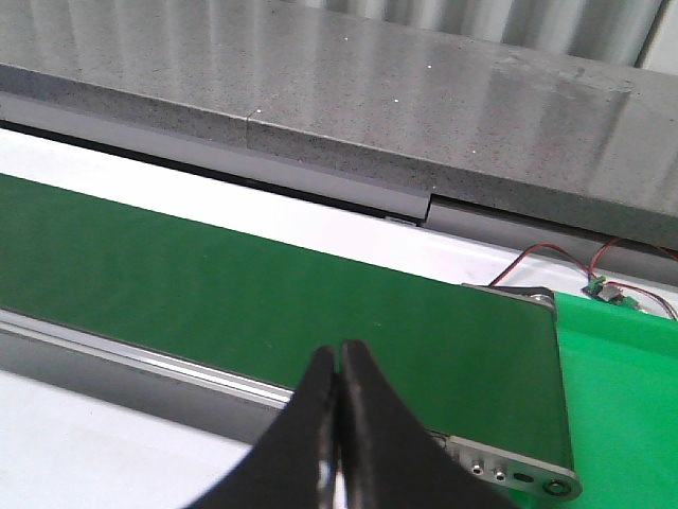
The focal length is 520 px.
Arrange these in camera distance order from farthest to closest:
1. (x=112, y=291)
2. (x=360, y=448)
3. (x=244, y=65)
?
(x=244, y=65) → (x=112, y=291) → (x=360, y=448)

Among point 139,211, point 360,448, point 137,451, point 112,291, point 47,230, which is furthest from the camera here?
point 139,211

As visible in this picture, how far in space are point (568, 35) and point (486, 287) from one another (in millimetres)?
798

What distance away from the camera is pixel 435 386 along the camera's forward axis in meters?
0.35

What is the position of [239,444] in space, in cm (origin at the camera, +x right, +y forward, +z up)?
(-6.9, 37.9, -14.6)

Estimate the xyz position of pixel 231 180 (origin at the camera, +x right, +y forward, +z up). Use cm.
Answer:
(-13.3, 66.8, 7.8)

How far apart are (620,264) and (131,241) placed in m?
0.51

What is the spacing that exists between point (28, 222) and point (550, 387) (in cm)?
43.2

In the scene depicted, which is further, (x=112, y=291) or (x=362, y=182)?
(x=362, y=182)

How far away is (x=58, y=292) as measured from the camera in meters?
0.38

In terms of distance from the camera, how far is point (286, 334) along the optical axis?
1.229ft

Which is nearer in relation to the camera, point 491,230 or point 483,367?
point 483,367

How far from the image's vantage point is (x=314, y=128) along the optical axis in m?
0.60

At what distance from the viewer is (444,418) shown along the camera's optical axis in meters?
0.33

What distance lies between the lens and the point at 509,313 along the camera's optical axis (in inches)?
16.46

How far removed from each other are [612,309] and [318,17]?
2.607 feet

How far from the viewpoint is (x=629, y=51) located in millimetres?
1015

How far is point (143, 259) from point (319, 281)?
14.3 centimetres

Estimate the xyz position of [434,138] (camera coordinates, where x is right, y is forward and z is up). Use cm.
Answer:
(11.8, 62.0, 12.3)

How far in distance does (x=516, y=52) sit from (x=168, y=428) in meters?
0.91

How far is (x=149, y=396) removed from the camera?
376mm

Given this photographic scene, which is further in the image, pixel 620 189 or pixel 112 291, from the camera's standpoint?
pixel 620 189

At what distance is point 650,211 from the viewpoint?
1.755ft
